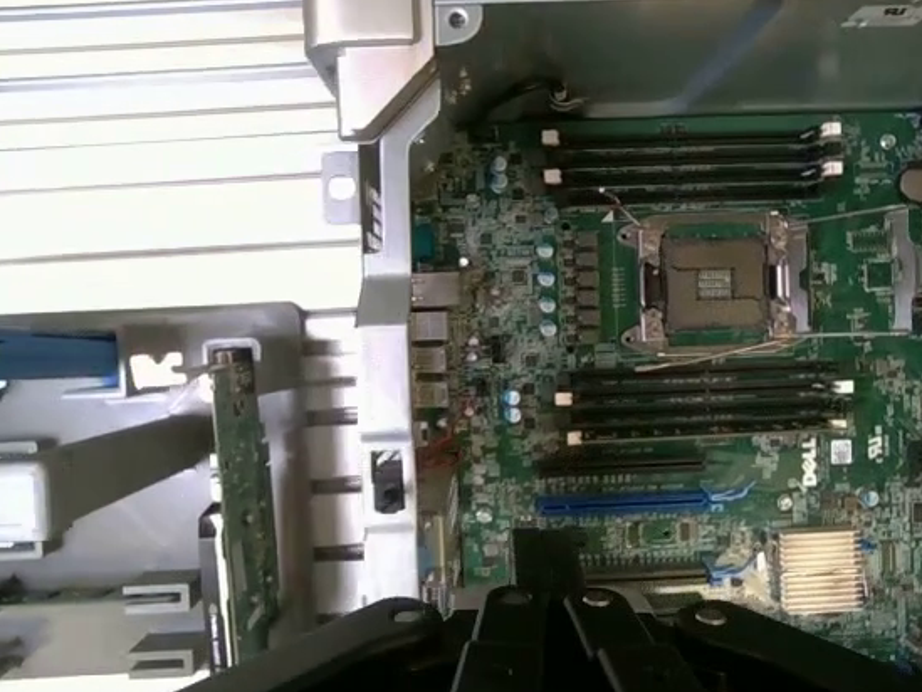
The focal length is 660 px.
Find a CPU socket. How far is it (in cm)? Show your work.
Pixel: (721, 276)
Endpoints: (641, 284), (799, 281)
Size in pixels = √((799 - 641)² + (284 - 281)²) = 158 px
Real size ≈ 8.3 cm
Depth = focal length × real size / size in pixels = 660 × 8.3 / 158 = 34.7 cm
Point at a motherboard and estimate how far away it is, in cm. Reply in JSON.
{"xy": [691, 330], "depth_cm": 35.4}
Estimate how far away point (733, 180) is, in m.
0.354
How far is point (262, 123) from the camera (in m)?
0.376
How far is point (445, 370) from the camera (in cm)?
34.2
